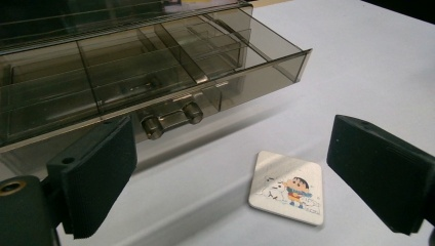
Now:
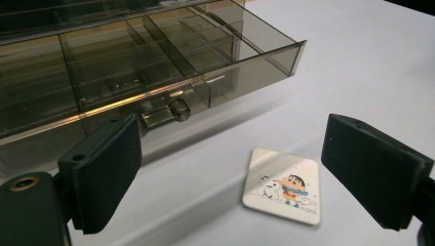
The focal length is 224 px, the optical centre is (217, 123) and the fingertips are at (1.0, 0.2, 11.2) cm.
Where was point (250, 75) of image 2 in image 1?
[258, 81]
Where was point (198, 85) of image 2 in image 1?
[208, 89]
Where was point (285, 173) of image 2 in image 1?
[289, 175]
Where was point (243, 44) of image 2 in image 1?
[250, 51]
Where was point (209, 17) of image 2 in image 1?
[217, 25]
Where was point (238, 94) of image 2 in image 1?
[246, 99]
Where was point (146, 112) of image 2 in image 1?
[161, 114]
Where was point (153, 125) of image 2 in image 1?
[168, 127]
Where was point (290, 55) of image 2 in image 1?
[296, 63]
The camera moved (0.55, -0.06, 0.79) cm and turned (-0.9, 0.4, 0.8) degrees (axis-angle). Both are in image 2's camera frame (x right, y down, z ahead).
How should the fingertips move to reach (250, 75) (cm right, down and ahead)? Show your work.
Same point in image 1: (258, 81)
Lens distortion: small
Without the rotation = (258, 81) rotated by (0.9, -0.4, -0.8) degrees = (256, 77)
Disparity in x = 256 - 250 = 6 px, too small to triangulate
Depth by eye ≈ 14.6 cm
Right of the camera = (x - centre x) × depth / focal length = (250 - 217) × 14.6 / 224 = 2.2 cm
Down from the camera = (y - centre y) × depth / focal length = (75 - 123) × 14.6 / 224 = -3.1 cm
Offset = (right, down, depth) - fingertips = (2.2, -3.1, 14.6) - (1.0, 0.2, 11.2) = (1.2, -3.3, 3.4) cm
Between the fingers? no
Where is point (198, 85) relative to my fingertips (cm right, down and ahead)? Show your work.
Same point in image 1: (208, 89)
Lens distortion: small
Without the rotation = (208, 89) rotated by (0.9, -0.4, -0.8) degrees = (206, 86)
Disparity in x = 206 - 198 = 8 px, too small to triangulate
Depth by eye ≈ 12.7 cm
Right of the camera = (x - centre x) × depth / focal length = (198 - 217) × 12.7 / 224 = -1.1 cm
Down from the camera = (y - centre y) × depth / focal length = (85 - 123) × 12.7 / 224 = -2.2 cm
Offset = (right, down, depth) - fingertips = (-1.1, -2.2, 12.7) - (1.0, 0.2, 11.2) = (-2.1, -2.4, 1.5) cm
Between the fingers? no
